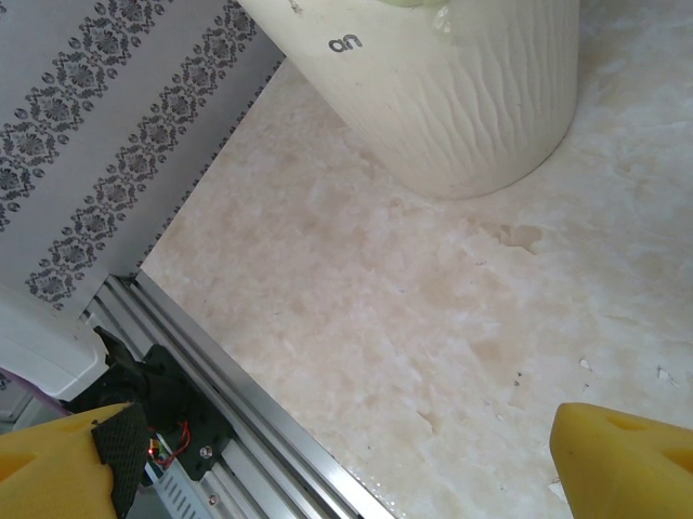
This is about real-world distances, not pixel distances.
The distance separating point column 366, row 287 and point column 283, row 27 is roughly 10.6 inches.
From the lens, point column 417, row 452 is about 14.8 inches away.
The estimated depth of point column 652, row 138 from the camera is 15.1 inches.
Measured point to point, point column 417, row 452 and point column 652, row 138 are 14.0 inches apart.
